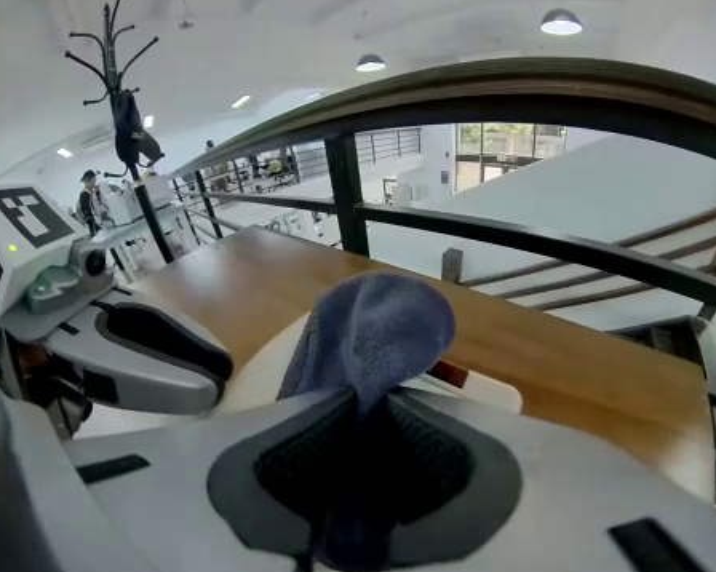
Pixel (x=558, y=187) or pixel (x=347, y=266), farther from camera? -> Pixel (x=558, y=187)
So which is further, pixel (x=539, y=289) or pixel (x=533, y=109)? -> Pixel (x=539, y=289)
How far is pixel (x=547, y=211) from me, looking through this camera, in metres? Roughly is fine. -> 1.6 m
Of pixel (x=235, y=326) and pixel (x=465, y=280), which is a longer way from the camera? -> Pixel (x=465, y=280)
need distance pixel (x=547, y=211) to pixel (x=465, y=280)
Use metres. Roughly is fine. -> 1.2 m
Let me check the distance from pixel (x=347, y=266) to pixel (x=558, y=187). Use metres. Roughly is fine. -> 2.0 m
